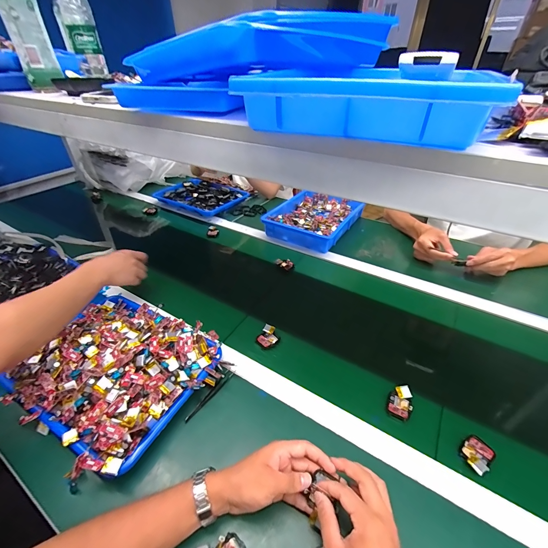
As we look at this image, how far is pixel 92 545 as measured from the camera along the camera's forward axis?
30.2 centimetres

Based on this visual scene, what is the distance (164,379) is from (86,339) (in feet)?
0.553

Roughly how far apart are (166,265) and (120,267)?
292 millimetres

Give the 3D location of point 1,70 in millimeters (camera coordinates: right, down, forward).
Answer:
(-531, -395, 554)

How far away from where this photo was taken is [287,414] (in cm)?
47.6

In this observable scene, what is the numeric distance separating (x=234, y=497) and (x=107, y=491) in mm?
211

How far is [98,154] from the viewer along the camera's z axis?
3.887ft

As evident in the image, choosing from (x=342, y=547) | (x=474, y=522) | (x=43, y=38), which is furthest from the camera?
(x=43, y=38)

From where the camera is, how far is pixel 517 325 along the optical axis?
26.44 inches

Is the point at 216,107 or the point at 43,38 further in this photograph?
the point at 43,38

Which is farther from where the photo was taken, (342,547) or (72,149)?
(72,149)

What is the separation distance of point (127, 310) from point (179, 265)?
1.094 feet

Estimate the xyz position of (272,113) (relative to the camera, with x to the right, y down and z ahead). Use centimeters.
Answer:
(-0.1, -14.4, 25.4)

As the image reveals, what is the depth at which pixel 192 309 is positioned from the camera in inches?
38.97

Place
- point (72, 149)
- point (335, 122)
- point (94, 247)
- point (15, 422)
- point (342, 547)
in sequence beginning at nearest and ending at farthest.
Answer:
1. point (335, 122)
2. point (342, 547)
3. point (15, 422)
4. point (94, 247)
5. point (72, 149)

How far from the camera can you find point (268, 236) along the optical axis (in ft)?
3.020

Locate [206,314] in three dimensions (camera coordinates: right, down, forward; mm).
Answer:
(-243, 146, 1026)

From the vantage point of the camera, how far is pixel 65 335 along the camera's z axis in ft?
1.713

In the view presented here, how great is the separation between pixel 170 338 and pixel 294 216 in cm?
61.3

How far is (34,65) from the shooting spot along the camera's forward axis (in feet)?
1.738

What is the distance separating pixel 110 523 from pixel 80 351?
264mm

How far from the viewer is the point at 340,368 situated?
54.8 centimetres

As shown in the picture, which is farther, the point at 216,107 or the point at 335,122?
the point at 216,107
